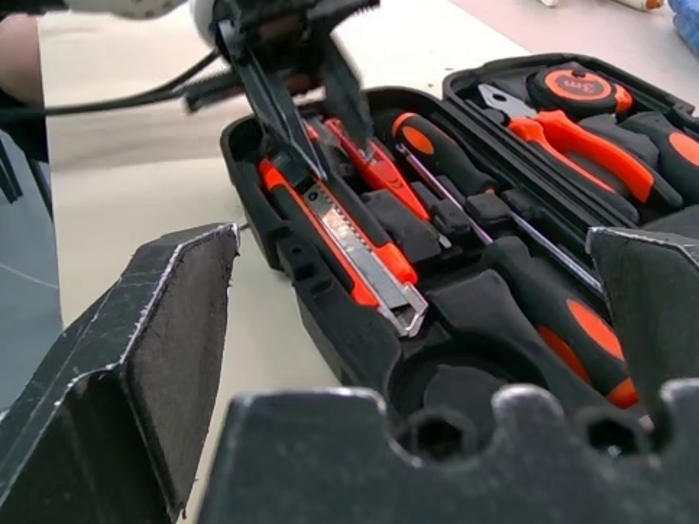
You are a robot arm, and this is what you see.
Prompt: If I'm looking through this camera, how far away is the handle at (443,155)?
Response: 0.322m

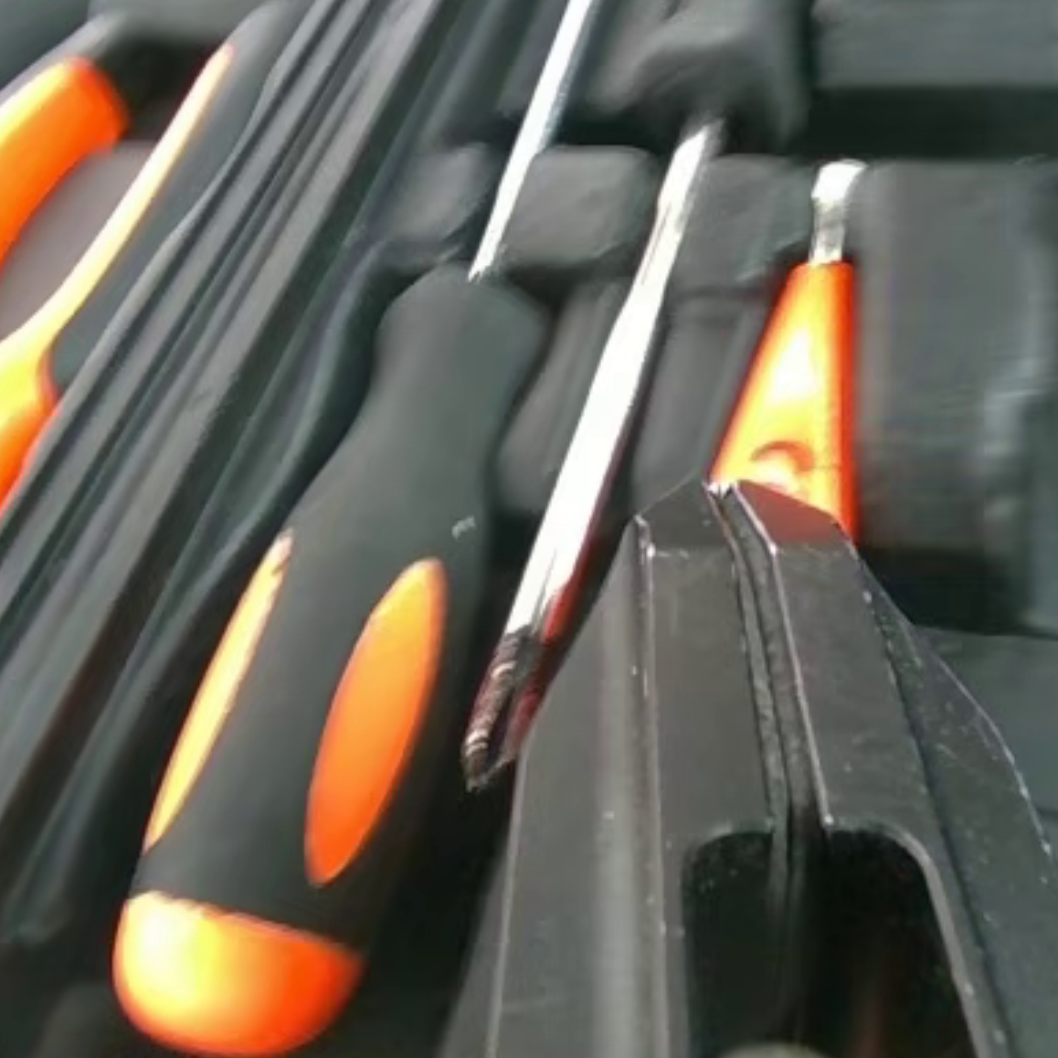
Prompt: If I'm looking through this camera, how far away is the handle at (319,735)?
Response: 0.098m

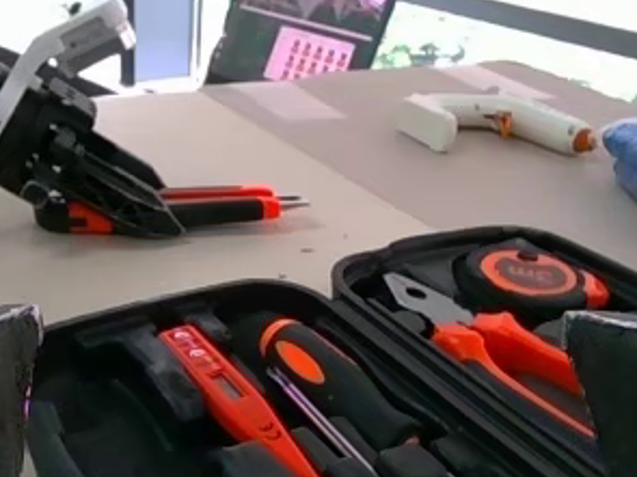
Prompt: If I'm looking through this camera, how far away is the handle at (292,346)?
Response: 0.340m

